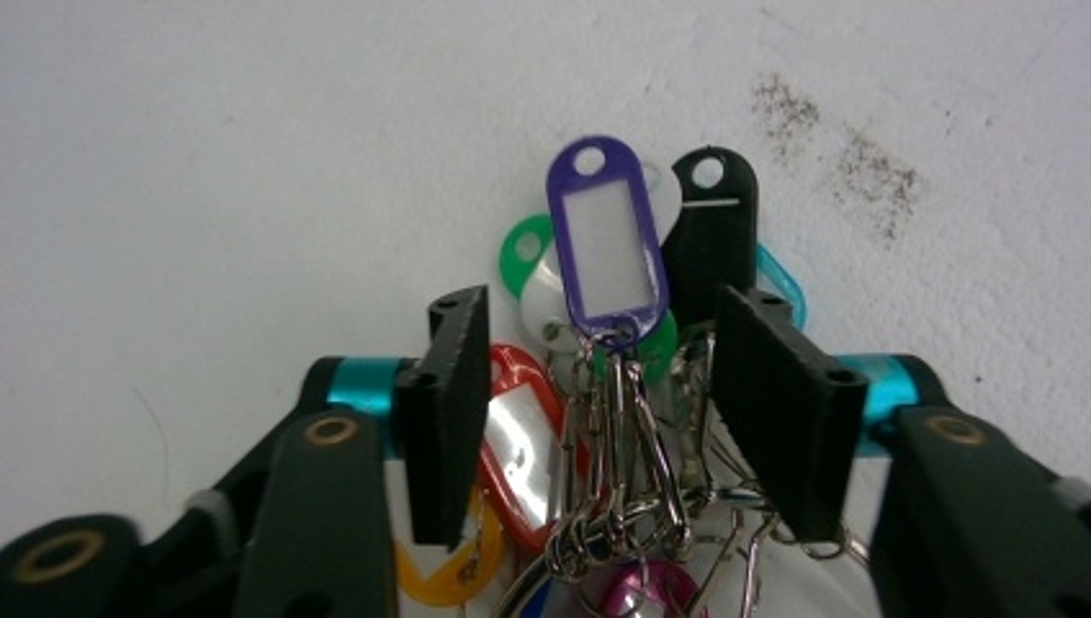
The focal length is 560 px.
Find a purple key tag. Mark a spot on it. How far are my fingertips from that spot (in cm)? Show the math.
Where the fingertips would meet: at (589, 340), depth ≈ 11.2 cm
Purple key tag: at (595, 189), depth ≈ 12.5 cm
Forward = object depth - fingertip depth = 12.5 - 11.2 = 1.3 cm
Right of the fingertips ≈ 0.2 cm
Down from the fingertips ≈ -3.3 cm
Straight-line distance = sqrt(forward^2 + right^2 + down^2) = sqrt(1.3^2 + 0.2^2 + (-3.3)^2) = 3.6 cm
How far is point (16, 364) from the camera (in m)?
0.135
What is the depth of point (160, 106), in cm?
15.9
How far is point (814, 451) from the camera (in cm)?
6.9
